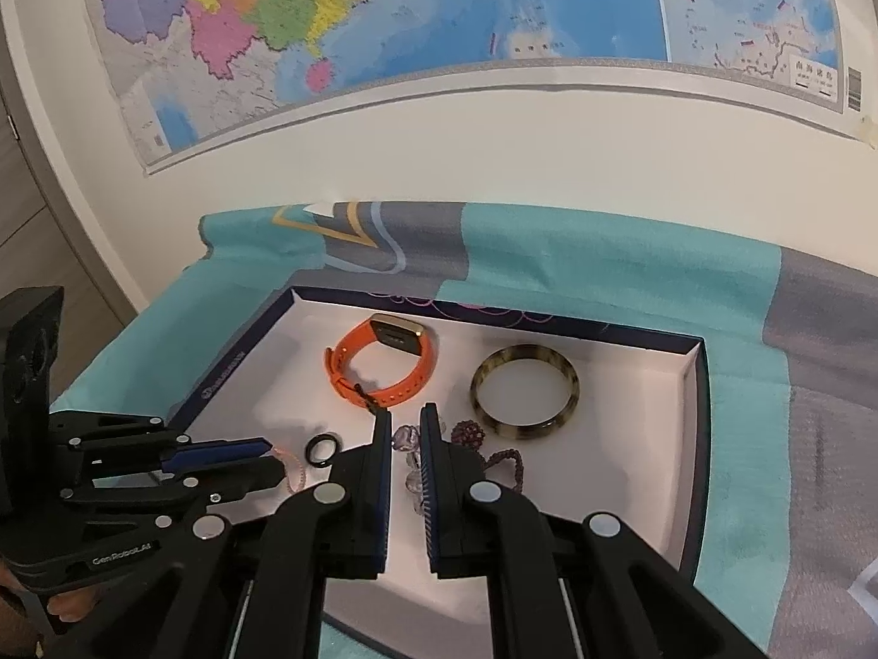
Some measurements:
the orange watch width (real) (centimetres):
7
